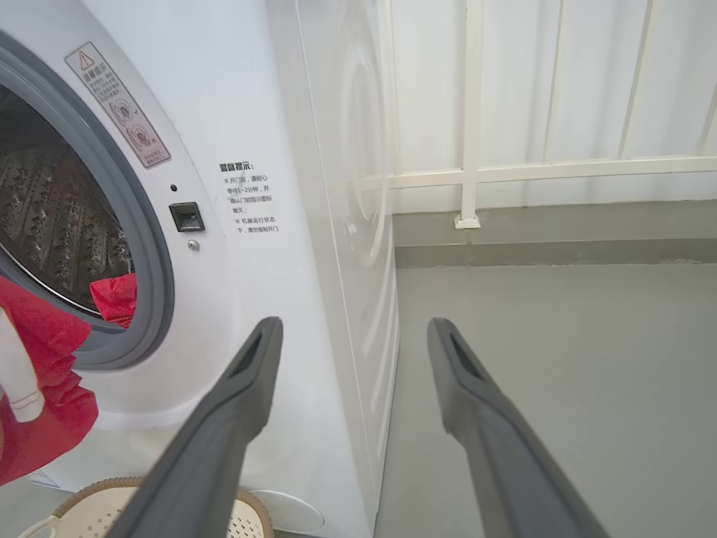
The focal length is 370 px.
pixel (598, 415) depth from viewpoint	23 inches
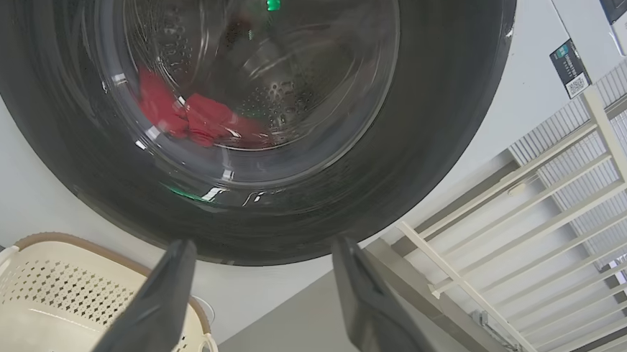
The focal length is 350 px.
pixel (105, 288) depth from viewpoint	18 inches
